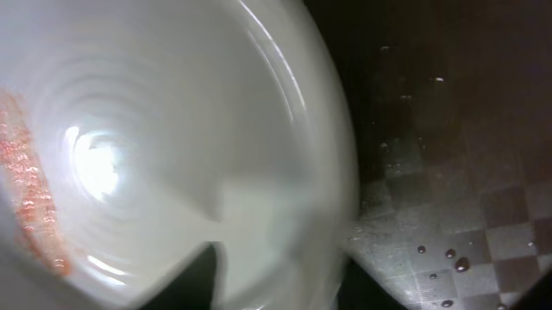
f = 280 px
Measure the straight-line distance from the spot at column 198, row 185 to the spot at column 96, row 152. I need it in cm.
5.1
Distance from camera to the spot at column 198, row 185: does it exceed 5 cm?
yes
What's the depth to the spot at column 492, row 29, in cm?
7.8
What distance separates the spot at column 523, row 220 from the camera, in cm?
8.8
